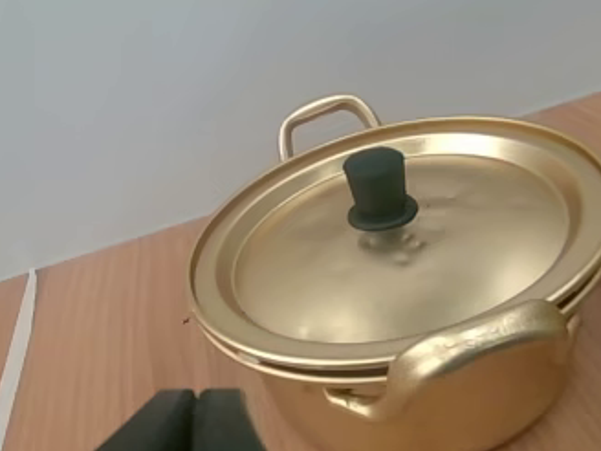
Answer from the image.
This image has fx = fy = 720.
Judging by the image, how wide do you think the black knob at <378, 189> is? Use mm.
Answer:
20 mm
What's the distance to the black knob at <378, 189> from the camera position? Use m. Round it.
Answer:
0.27 m
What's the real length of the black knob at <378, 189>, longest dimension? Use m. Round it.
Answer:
0.03 m
